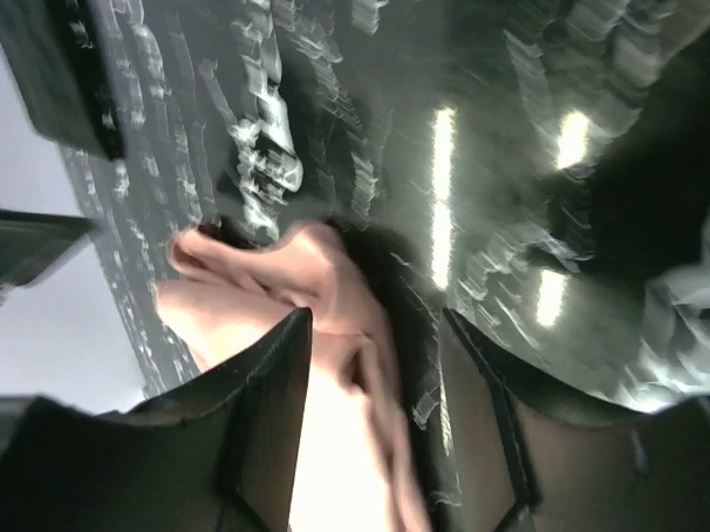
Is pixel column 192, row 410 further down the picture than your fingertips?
yes

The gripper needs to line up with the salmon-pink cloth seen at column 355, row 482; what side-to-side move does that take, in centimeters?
left 1.1 cm

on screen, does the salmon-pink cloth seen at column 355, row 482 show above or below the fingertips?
below

